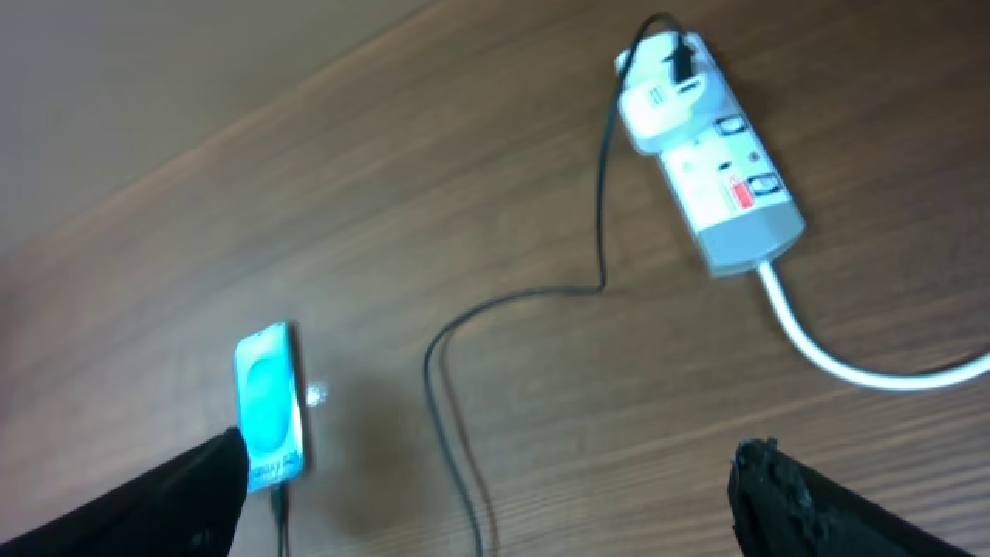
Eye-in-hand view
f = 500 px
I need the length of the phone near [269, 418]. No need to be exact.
Around 14cm.

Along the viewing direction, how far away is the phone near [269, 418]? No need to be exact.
Around 46cm.

